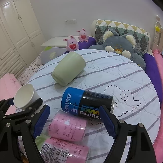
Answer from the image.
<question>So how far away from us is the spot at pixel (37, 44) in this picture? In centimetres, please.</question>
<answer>Close to 152.1 centimetres.</answer>
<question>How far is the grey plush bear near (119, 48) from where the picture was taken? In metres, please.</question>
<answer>Somewhere near 0.644 metres.</answer>
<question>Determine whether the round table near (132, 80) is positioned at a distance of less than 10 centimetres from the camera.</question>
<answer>No.</answer>
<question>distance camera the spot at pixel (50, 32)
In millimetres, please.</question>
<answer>Maybe 1404 millimetres.</answer>
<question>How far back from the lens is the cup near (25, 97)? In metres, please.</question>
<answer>I'd say 0.173 metres.</answer>
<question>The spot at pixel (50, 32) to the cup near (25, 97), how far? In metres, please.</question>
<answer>Approximately 1.779 metres.</answer>
